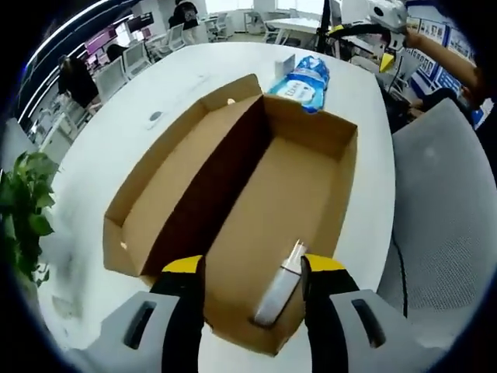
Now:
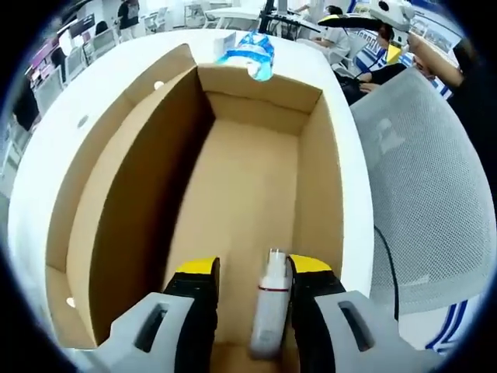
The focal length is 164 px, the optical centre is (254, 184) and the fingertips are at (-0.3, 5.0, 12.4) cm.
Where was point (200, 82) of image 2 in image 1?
[264, 108]
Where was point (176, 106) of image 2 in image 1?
[246, 125]
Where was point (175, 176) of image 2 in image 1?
[236, 176]
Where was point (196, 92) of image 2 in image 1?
[259, 115]
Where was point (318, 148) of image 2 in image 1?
[346, 173]
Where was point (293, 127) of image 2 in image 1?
[334, 152]
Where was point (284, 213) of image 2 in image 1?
[312, 220]
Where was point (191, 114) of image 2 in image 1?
[254, 132]
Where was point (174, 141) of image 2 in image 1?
[241, 151]
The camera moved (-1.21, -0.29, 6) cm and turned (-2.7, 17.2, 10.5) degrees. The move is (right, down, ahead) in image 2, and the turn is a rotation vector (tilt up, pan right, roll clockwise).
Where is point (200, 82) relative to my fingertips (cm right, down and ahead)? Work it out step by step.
Match in image 1: (264, 108)
Lens distortion: too large to triangulate
Depth by eye ≈ 16.3 cm
Right of the camera ≈ -6.5 cm
Down from the camera ≈ -12.3 cm
Offset = (right, down, depth) - fingertips = (-6.5, -12.3, 16.3) - (-0.3, 5.0, 12.4) = (-6.2, -17.3, 3.9) cm
Between the fingers? no
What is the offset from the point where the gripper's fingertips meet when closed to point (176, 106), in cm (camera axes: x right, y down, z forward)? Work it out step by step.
Match in image 1: (246, 125)
Lens distortion: too large to triangulate
Depth by eye ≈ 13.7 cm
Right of the camera ≈ -7.8 cm
Down from the camera ≈ -7.8 cm
Offset = (right, down, depth) - fingertips = (-7.8, -7.8, 13.7) - (-0.3, 5.0, 12.4) = (-7.5, -12.8, 1.3) cm
Between the fingers? no
